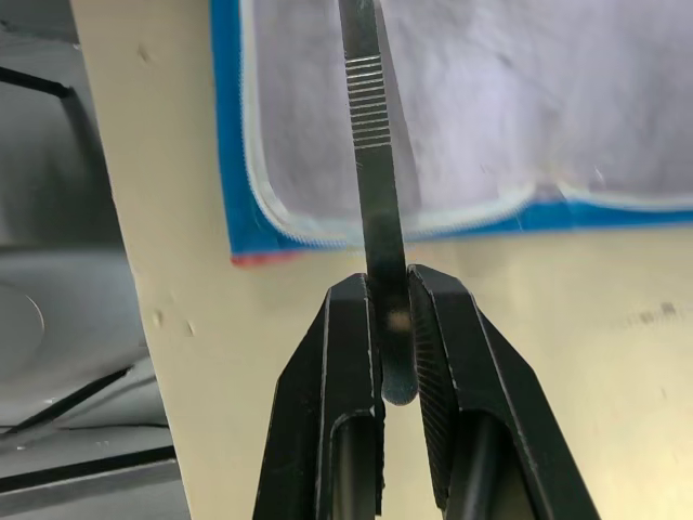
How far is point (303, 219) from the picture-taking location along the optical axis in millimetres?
113

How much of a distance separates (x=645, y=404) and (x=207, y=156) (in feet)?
0.53

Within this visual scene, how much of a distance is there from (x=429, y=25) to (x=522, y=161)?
45mm

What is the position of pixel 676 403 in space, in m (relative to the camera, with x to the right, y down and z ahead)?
(0.112, 0.050, 0.143)

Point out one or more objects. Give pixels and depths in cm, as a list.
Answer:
- slim metal tweezers (368,118): 11.0 cm

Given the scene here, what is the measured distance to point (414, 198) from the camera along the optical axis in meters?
0.12

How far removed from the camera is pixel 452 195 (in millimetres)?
118

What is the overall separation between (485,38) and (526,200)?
0.150 feet

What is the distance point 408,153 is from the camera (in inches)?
4.50

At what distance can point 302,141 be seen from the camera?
4.39 inches

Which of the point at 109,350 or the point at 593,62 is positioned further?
the point at 109,350

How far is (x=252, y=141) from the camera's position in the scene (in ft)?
0.36

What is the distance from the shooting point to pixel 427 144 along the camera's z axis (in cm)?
11.5

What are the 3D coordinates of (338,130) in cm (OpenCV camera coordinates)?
(-0.2, -3.3, 11.1)

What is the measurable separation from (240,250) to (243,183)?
0.02m

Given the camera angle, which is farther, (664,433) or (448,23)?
(664,433)

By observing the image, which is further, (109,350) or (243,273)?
(109,350)

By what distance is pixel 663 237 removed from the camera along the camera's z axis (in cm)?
13.1
